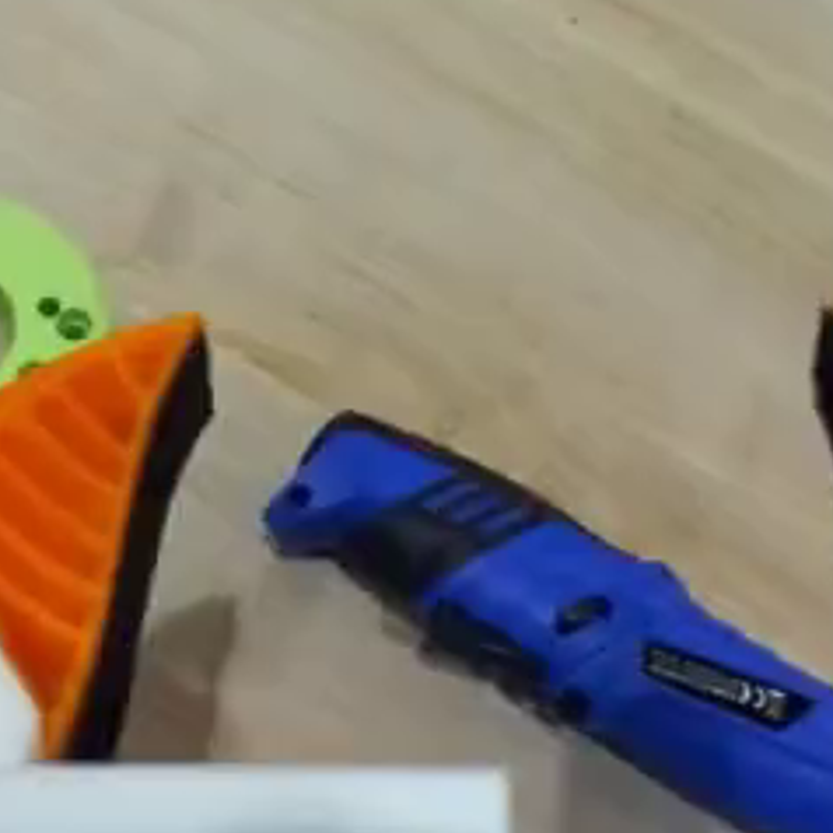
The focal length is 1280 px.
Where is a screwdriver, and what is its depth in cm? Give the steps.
Pixel: (579, 642)
Opposite edges: (563, 727), (658, 563)
Size in pixels = √((658 − 563)² + (727 − 563)²) = 190 px
True size ≈ 5.3 cm
Depth = focal length × true size ÷ size in pixels = 1280 × 5.3 ÷ 190 = 35.7 cm
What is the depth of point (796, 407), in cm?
45.1
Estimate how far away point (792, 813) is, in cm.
34.5
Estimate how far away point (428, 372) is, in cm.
41.4
